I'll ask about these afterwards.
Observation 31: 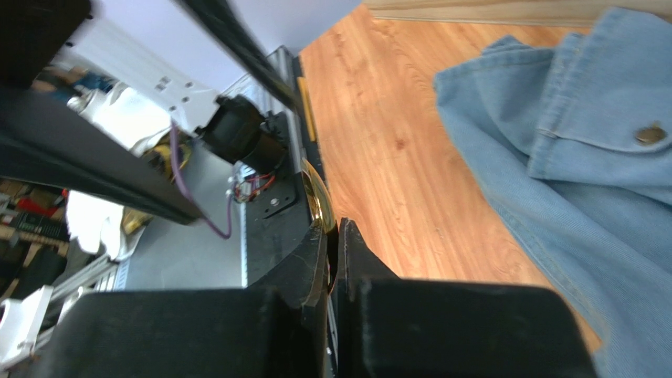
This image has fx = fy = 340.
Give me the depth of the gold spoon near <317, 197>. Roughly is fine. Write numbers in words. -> Fourteen centimetres.
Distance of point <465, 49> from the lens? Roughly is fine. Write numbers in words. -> Forty-four centimetres.
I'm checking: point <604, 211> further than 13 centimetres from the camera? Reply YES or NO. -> YES.
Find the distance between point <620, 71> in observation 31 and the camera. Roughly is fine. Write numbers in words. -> Thirty centimetres.
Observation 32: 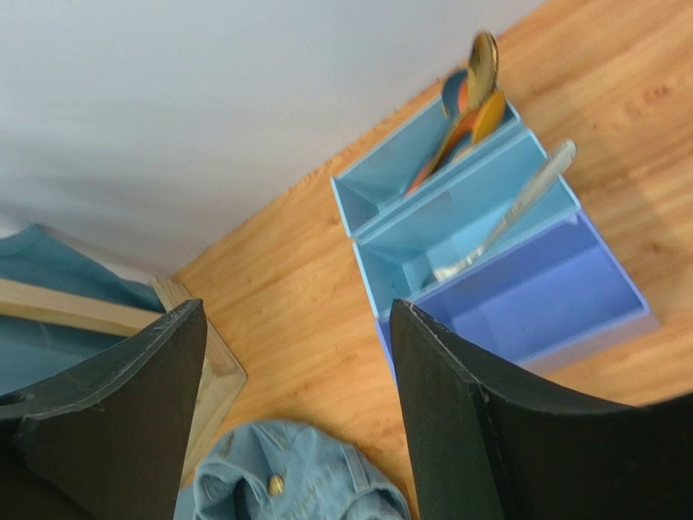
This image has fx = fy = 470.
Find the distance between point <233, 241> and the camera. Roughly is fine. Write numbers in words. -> Sixty-six centimetres.
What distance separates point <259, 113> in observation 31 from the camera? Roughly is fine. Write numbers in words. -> Forty-eight centimetres.
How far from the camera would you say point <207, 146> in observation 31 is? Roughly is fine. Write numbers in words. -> Forty-four centimetres.
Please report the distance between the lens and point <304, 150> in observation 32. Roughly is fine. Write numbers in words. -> Fifty-seven centimetres.
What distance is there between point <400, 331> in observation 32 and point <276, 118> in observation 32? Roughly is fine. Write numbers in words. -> Forty-three centimetres.
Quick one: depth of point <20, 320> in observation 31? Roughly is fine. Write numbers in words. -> Seventy-three centimetres.
